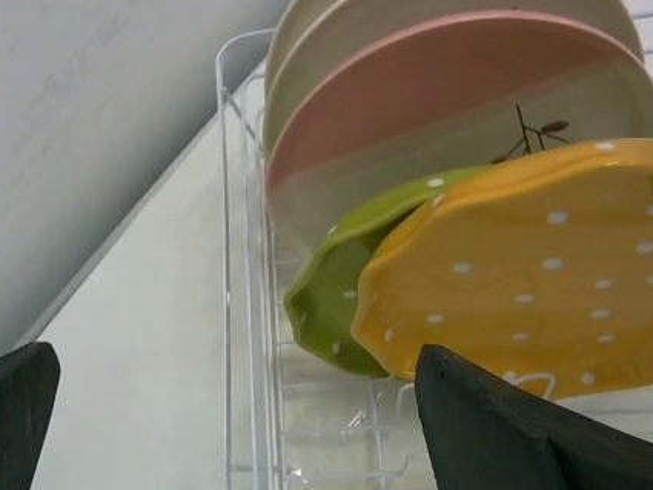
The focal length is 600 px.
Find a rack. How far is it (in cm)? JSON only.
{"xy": [324, 447], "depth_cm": 42.0}
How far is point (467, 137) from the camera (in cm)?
30.8
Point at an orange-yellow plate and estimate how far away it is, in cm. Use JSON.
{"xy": [544, 271], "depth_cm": 25.3}
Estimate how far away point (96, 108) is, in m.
0.476
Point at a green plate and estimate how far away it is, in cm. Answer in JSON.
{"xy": [321, 297], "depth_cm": 31.7}
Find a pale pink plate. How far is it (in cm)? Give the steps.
Location: (478, 86)
Opposite edges: (267, 172), (627, 50)
Apparent size = √((627 - 267)² + (172 - 50)²) = 380 px
Real size ≈ 17.4 cm
Distance = focal length × real size / apparent size = 600 × 17.4 / 380 = 27.5 cm
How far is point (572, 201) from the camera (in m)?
0.221
